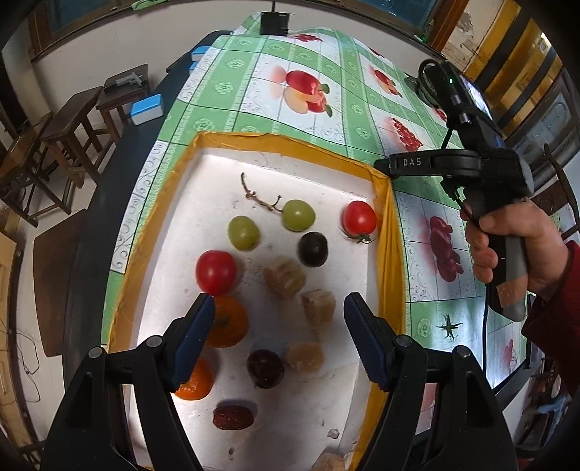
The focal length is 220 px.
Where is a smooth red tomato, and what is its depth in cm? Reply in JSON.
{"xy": [216, 272], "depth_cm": 14.3}
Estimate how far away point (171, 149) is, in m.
0.192
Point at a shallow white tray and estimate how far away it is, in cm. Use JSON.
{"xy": [203, 188], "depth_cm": 19.0}
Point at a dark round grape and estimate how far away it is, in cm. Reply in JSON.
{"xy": [313, 249], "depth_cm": 17.1}
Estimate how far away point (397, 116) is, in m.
0.332
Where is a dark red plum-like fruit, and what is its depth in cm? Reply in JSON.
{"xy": [265, 369], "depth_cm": 13.0}
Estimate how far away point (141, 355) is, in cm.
6.3
